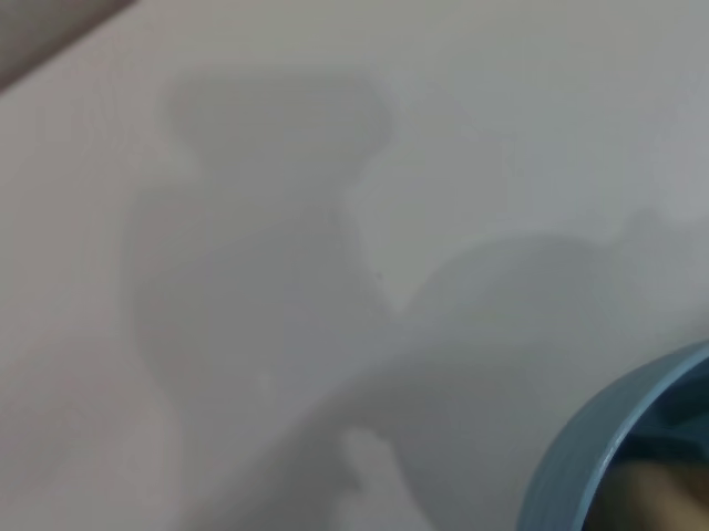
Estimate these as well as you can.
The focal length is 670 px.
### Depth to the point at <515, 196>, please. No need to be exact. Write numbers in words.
Twelve inches

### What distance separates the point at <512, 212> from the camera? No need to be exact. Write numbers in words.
Twelve inches

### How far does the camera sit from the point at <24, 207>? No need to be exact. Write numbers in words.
Twelve inches

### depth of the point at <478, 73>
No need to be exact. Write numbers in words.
Thirteen inches

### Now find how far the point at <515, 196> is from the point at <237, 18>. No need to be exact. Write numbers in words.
Six inches

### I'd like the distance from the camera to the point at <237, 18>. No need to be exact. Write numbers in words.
Thirteen inches

